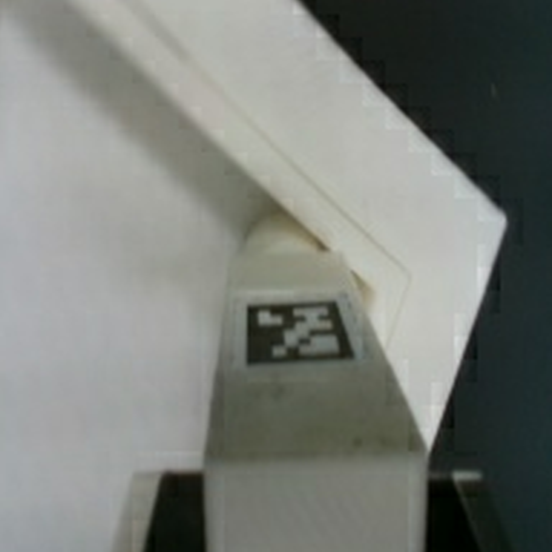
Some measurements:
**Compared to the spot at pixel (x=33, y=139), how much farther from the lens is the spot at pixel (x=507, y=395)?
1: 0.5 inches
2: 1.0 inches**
2

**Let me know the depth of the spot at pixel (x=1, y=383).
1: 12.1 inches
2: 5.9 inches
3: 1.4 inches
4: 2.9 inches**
2

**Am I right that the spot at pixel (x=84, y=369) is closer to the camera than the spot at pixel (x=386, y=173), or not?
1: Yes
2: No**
2

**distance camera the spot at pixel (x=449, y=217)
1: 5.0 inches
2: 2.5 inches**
1

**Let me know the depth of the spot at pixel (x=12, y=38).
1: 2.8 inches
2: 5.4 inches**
2

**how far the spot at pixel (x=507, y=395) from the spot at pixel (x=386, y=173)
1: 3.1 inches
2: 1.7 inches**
1

